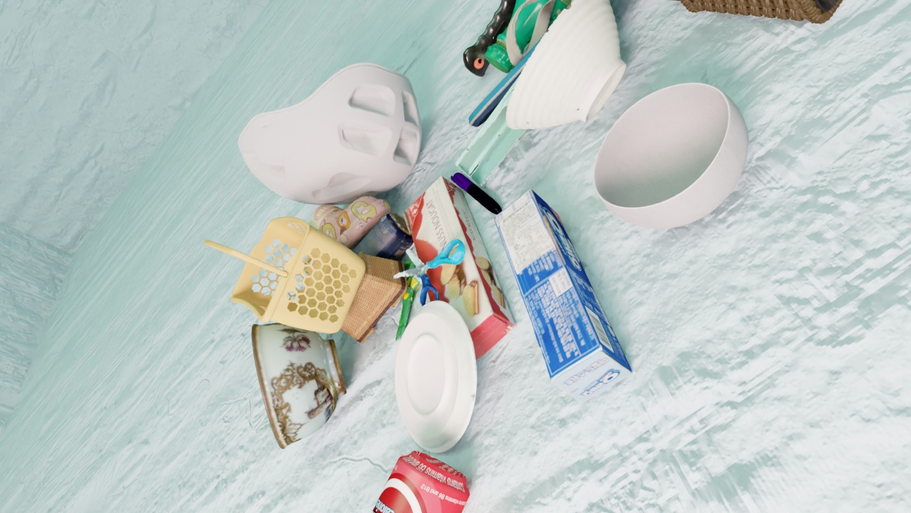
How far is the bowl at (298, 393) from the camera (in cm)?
82.6
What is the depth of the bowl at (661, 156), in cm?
58.1
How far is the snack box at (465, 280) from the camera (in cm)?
77.6
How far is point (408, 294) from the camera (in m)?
0.83
